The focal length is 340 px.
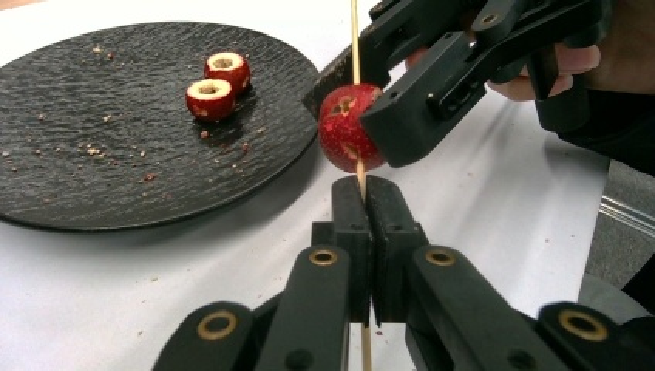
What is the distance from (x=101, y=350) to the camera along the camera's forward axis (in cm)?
13.0

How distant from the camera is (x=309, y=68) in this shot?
23.9cm

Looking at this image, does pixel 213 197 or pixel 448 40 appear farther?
pixel 213 197

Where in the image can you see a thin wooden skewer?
(356,47)

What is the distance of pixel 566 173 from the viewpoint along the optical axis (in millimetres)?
217

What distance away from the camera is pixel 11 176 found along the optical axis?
0.160 metres

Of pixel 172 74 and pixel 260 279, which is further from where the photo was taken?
pixel 172 74

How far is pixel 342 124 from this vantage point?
0.091m

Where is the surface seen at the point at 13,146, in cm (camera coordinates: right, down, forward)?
(-16.7, -2.1, 17.7)

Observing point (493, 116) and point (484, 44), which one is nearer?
point (484, 44)

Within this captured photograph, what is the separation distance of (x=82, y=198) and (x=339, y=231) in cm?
14.2

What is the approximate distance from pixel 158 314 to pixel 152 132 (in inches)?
4.41

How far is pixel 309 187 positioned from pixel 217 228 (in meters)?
0.056

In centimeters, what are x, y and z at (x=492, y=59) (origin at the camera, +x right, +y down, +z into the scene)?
(5.3, -4.0, 10.7)

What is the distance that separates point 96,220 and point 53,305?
0.039 m

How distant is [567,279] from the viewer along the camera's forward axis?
16.4cm

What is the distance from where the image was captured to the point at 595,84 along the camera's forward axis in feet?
0.601

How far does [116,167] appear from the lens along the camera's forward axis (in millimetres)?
180
